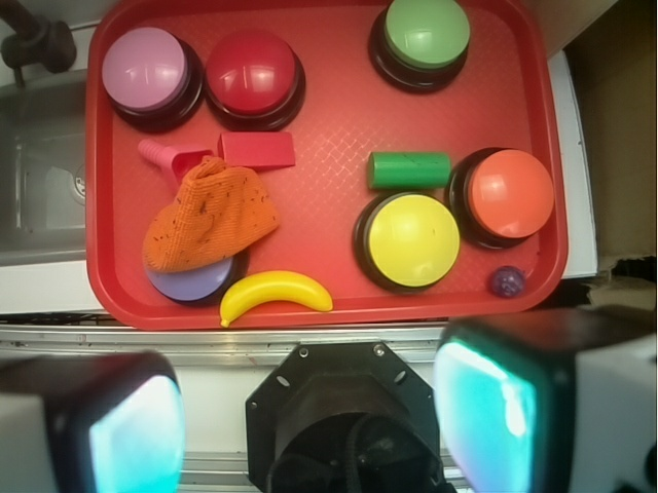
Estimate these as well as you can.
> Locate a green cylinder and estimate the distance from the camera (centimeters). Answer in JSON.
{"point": [411, 169], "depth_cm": 26.1}
